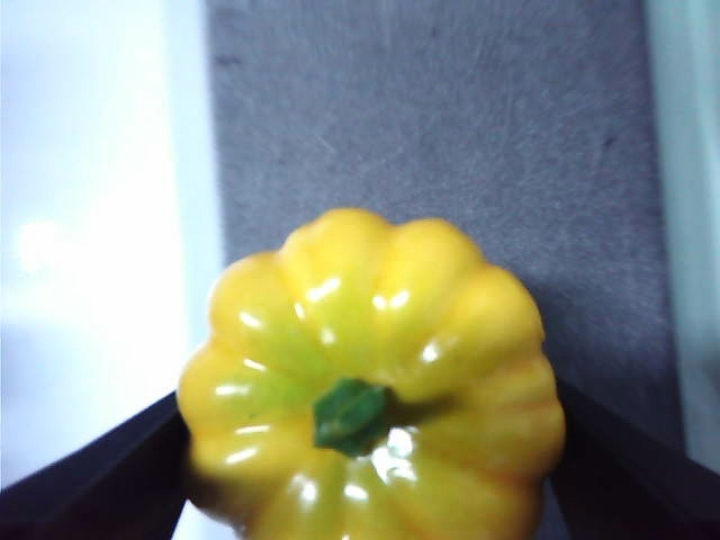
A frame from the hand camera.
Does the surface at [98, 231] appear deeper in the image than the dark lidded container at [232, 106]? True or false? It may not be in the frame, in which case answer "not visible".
not visible
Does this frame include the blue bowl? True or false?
false
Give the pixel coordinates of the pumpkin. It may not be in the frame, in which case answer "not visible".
[371, 371]
